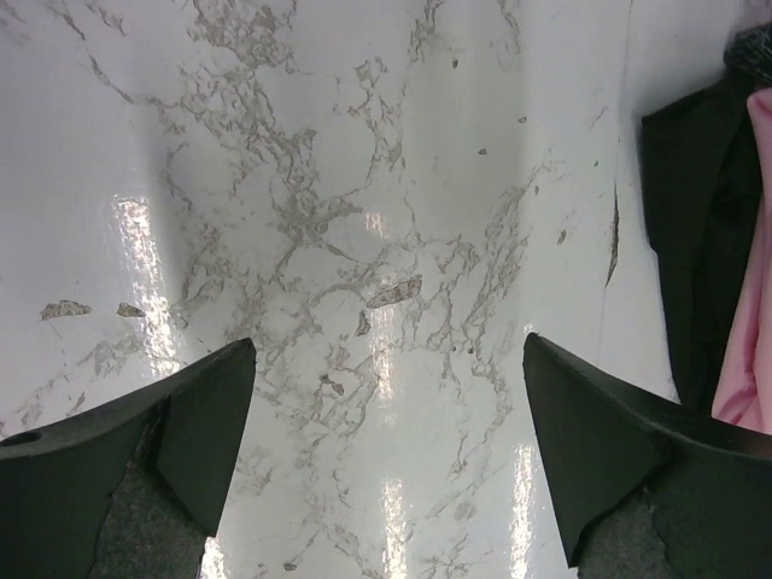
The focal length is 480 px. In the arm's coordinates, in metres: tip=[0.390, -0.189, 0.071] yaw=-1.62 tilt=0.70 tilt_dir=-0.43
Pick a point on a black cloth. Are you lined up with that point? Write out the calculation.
Black cloth: at (701, 171)
Going straight down, the gripper lands at: (348, 304)
Gap right in the image ≈ 0.158 m
Gap up in the image ≈ 0.056 m
Image right, in the arm's axes = (cos(yaw), sin(yaw)) = (cos(-1.62), sin(-1.62)) = (-0.049, -0.999)
Image up, in the arm's axes = (-sin(yaw), cos(yaw)) = (0.999, -0.049)
Move = gap right × image right + gap up × image up = 0.158 × (-0.049, -0.999) + 0.056 × (0.999, -0.049) = (0.048, -0.161) m
Target = tip + move = (0.390, -0.189) + (0.048, -0.161) = (0.438, -0.350) m
Distance to move = √(0.048² + (-0.161)²) = 0.168 m
Lined up (within 0.02 m)? 0.168 ≥ 0.02, so no
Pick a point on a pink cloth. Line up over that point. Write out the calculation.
Pink cloth: at (743, 395)
Going straight down, the gripper lands at: (348, 304)
Gap right in the image ≈ 0.208 m
Gap up in the image ≈ -0.060 m
Image right, in the arm's axes = (cos(yaw), sin(yaw)) = (cos(-1.62), sin(-1.62)) = (-0.049, -0.999)
Image up, in the arm's axes = (-sin(yaw), cos(yaw)) = (0.999, -0.049)
Move = gap right × image right + gap up × image up = 0.208 × (-0.049, -0.999) + (-0.060) × (0.999, -0.049) = (-0.070, -0.205) m
Target = tip + move = (0.390, -0.189) + (-0.070, -0.205) = (0.320, -0.394) m
Distance to move = √((-0.070)² + (-0.205)²) = 0.217 m
Lined up before moving (within 0.02 m)? 0.217 ≥ 0.02, so no
